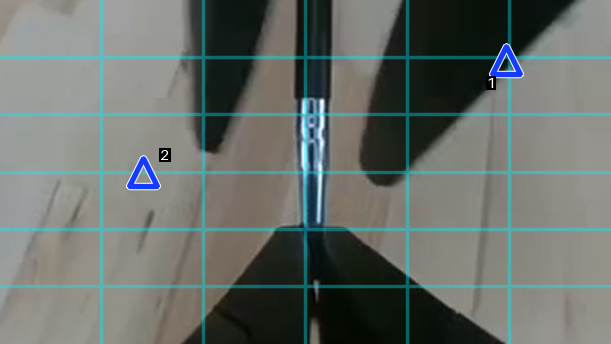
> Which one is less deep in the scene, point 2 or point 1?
point 1
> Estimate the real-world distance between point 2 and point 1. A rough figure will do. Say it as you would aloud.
eighteen centimetres
